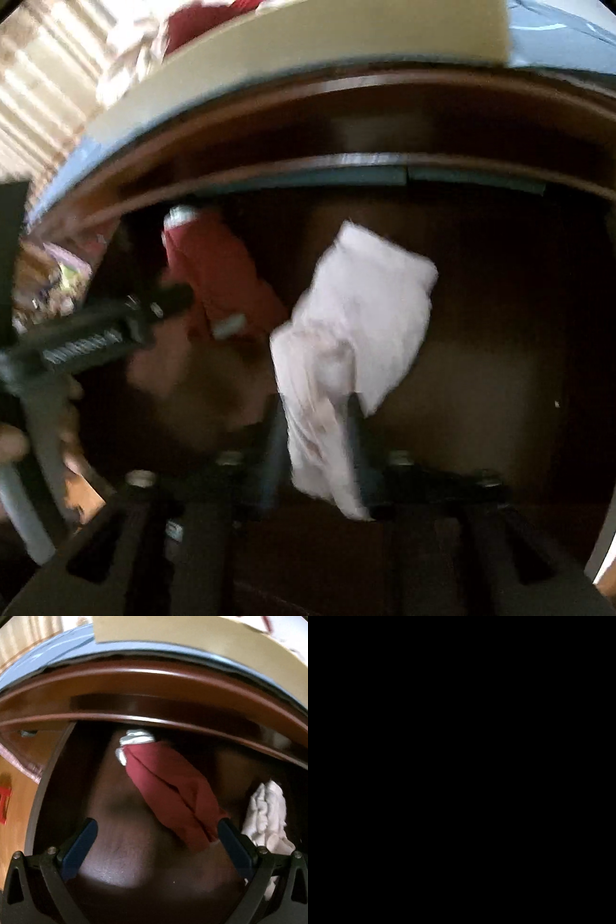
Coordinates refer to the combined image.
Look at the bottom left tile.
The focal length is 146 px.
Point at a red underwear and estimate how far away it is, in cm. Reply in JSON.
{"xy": [173, 791], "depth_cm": 13.5}
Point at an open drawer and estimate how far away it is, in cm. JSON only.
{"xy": [123, 853], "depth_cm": 14.8}
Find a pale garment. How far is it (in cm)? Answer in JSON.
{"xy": [268, 817], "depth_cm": 12.0}
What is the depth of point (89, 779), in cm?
17.8
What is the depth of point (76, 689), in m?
0.065
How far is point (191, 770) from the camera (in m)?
0.149
